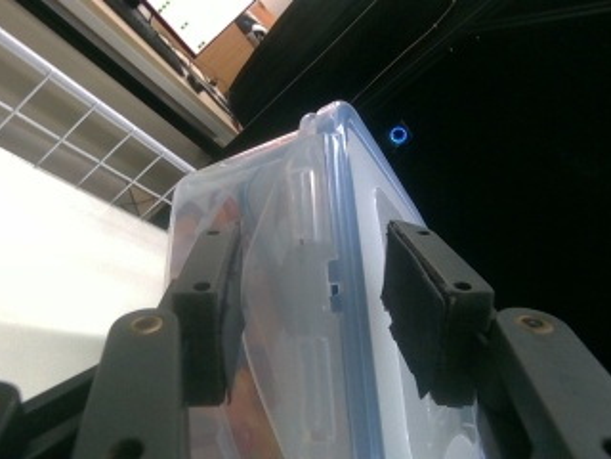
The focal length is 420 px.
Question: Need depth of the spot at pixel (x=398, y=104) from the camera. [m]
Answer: 1.45 m

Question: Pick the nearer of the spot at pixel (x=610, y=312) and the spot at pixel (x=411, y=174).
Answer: the spot at pixel (x=610, y=312)

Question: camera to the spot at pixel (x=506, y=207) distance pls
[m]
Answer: 1.36 m

